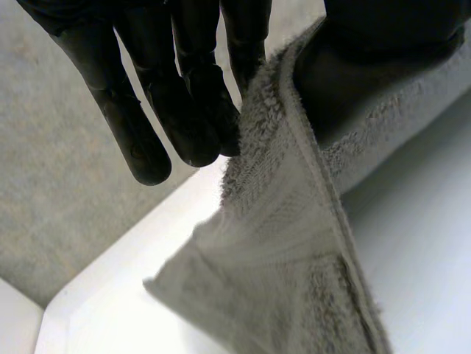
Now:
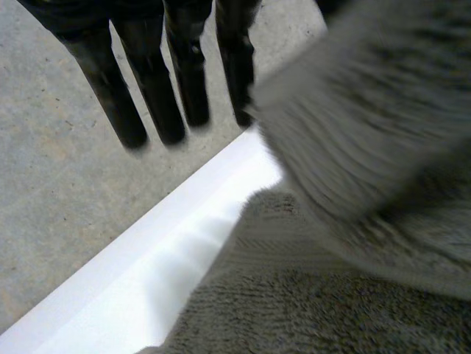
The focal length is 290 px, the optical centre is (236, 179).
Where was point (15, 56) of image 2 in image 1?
[65, 115]
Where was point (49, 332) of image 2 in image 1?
[98, 285]
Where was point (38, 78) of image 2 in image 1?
[79, 128]
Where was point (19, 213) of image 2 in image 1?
[71, 214]
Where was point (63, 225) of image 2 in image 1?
[97, 221]
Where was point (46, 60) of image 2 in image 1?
[84, 115]
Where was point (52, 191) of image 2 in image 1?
[90, 200]
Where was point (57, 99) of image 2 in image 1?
[91, 141]
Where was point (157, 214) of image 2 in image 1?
[157, 214]
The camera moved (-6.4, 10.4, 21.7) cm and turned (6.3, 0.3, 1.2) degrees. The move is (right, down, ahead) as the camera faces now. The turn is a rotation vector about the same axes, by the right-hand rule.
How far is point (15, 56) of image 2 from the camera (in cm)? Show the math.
Same point in image 1: (65, 115)
Lens distortion: small
Corrected for the turn = (65, 115) rotated by (-6.3, -0.3, -1.2) degrees = (65, 151)
Shift in y = 151 - 56 = 95 px
Pixels from centre = 151 - 179 = -28 px
Depth = (focal length * move down - pixels from centre * move ahead) / shift = (290 * 10.4 - (-28) * 21.7) / 95 = (3016 - (-607.6)) / 95 = 3623.6 / 95 = 38.1 cm
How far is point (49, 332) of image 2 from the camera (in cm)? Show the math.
Same point in image 1: (98, 285)
Lens distortion: small
Corrected for the turn = (98, 285) rotated by (-6.3, -0.3, -1.2) degrees = (92, 326)
Shift in x = 92 - 49 = 43 px
Pixels from centre = 92 - 236 = -144 px
Depth = (focal length * move right - pixels from centre * move ahead) / shift = (290 * (-6.4) - (-144) * 21.7) / 43 = (-1856 - (-3124.8)) / 43 = 1268.8 / 43 = 29.5 cm
